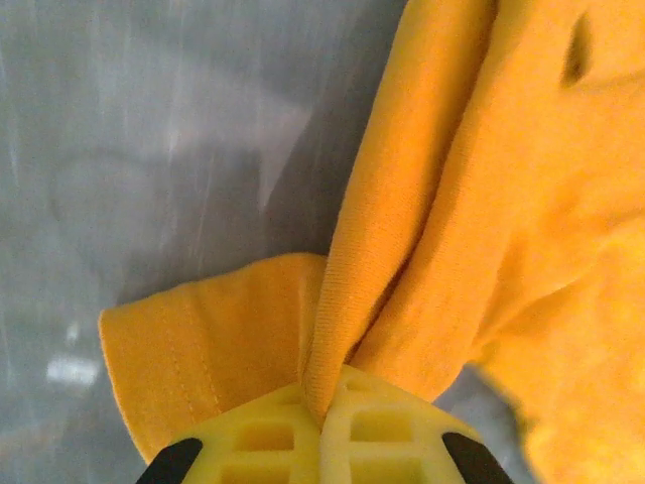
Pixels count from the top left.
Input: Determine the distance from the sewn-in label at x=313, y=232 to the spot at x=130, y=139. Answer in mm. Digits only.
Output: no sewn-in label visible
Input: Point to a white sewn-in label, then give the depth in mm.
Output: no white sewn-in label visible
Input: Camera distance of the orange t-shirt at x=474, y=202, in mm? Digits only.
Output: 119
